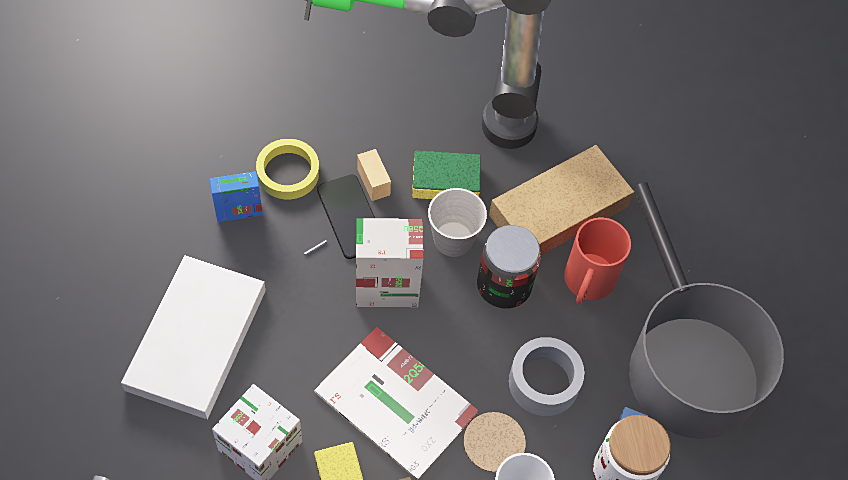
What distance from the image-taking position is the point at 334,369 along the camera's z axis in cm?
180.2

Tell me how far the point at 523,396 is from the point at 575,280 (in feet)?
0.68

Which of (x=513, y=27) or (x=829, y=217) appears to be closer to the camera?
(x=513, y=27)

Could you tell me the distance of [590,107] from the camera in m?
2.05

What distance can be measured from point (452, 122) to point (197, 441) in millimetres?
670

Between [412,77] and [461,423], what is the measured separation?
24.50 inches

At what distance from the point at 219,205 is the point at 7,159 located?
36.8 centimetres

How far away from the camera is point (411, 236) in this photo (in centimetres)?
173.1

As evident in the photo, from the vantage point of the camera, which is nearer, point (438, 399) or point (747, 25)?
point (438, 399)

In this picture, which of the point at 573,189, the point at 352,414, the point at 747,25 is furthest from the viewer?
the point at 747,25

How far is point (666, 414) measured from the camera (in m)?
1.74

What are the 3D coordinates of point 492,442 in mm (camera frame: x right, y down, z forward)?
(99, 291, 1756)

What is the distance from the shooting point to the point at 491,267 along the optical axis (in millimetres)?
1777

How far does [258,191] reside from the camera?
185.4cm

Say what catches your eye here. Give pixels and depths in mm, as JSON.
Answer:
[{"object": "coaster", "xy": [493, 440], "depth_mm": 1757}]

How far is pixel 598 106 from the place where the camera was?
205.2 centimetres

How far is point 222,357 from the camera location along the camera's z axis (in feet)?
5.80

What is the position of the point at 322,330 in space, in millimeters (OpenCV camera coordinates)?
(-152, 136, 1831)
